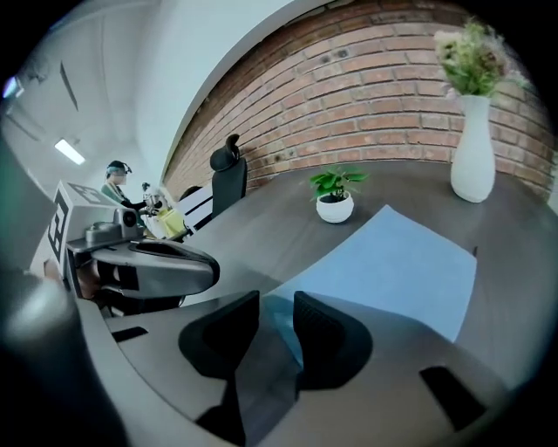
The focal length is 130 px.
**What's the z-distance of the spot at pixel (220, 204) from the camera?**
0.812 meters

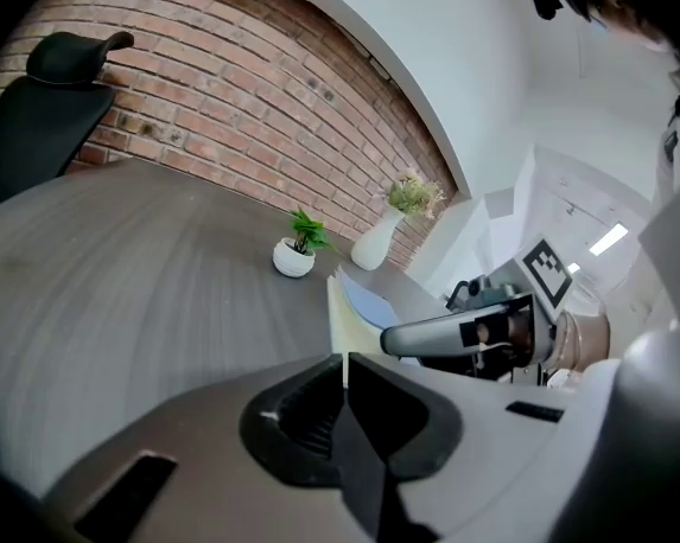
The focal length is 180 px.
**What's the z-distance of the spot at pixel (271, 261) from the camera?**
0.266 meters

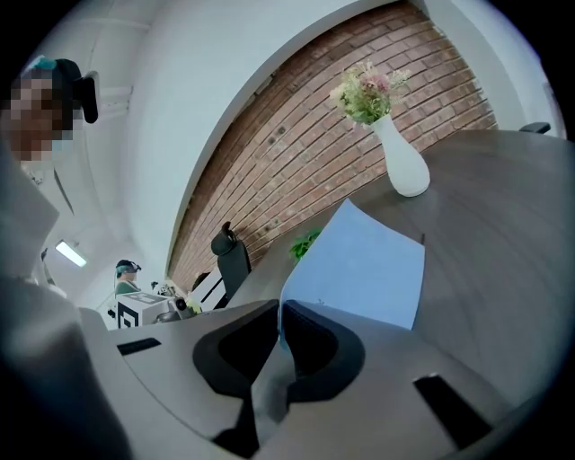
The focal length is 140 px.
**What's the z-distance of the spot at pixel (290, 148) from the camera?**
0.578 meters

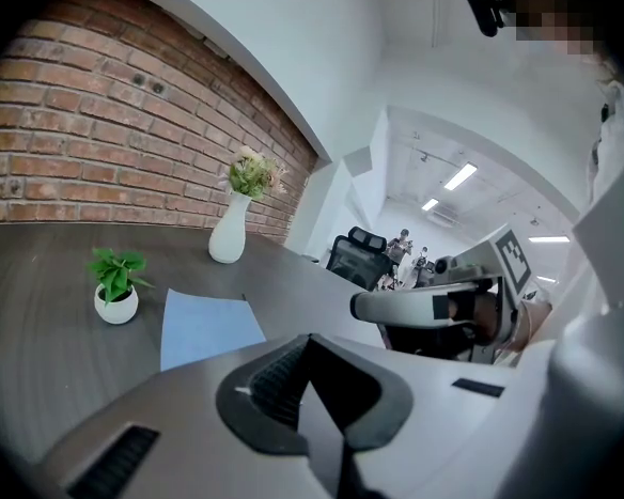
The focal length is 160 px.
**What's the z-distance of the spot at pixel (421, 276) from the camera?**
2.690 meters

